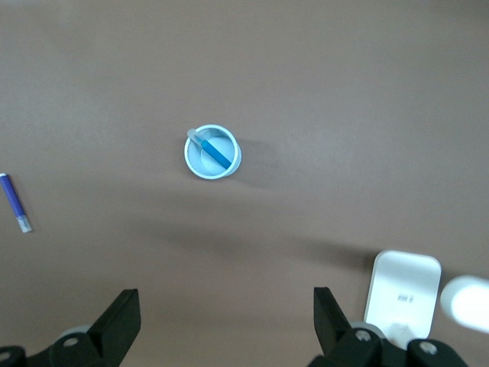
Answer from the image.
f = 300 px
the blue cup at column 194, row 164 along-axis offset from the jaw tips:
37 centimetres
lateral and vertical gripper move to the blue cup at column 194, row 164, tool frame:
left by 8 centimetres / up by 5 centimetres
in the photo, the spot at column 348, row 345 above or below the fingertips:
below
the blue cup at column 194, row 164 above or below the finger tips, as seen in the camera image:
above
